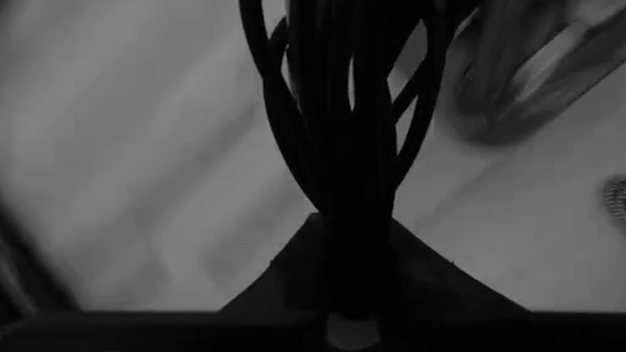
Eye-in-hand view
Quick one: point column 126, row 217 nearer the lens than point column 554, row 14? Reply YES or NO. NO
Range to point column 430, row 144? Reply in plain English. Measured from the camera, point column 430, row 144 is 28.4 cm away.
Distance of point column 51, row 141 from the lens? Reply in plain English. Point column 51, row 141 is at a depth of 36.9 cm.
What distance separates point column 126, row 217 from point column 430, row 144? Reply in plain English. A straight line from point column 126, row 217 to point column 430, row 144 would be 26.5 cm long.
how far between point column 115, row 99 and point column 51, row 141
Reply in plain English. Straight-line distance, point column 115, row 99 to point column 51, row 141: 8.0 cm.
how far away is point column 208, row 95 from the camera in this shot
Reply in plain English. The depth of point column 208, row 95 is 32.5 cm.
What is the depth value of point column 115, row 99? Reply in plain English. Point column 115, row 99 appears at a camera distance of 34.8 cm.
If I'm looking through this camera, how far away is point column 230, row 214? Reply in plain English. In this image, the depth of point column 230, row 214 is roughly 33.1 cm.
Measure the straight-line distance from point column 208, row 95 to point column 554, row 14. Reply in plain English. Point column 208, row 95 and point column 554, row 14 are 24.4 cm apart.
